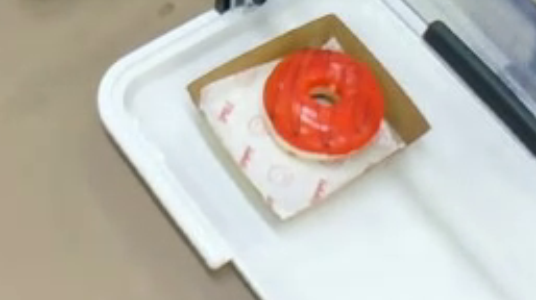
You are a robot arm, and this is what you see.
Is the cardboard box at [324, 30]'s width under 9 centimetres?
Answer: nope
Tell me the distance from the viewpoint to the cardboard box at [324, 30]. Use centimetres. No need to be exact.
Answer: 61 centimetres
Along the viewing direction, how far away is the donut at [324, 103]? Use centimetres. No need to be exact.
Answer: 57 centimetres
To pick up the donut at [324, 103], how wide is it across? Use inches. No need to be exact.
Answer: 4 inches
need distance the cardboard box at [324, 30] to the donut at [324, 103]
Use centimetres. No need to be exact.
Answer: 7 centimetres
